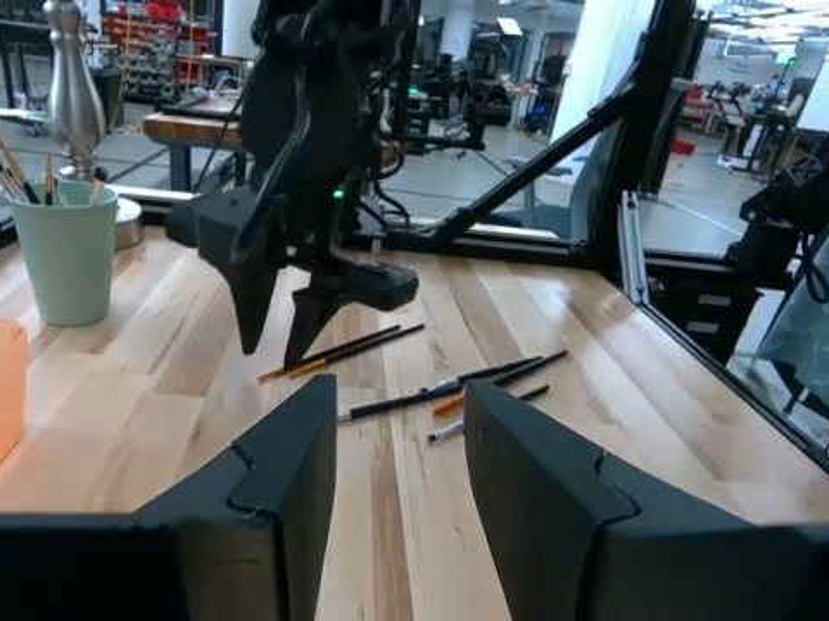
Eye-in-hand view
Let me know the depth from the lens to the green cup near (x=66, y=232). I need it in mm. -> 434 millimeters
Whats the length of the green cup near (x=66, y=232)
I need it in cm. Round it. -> 12 centimeters
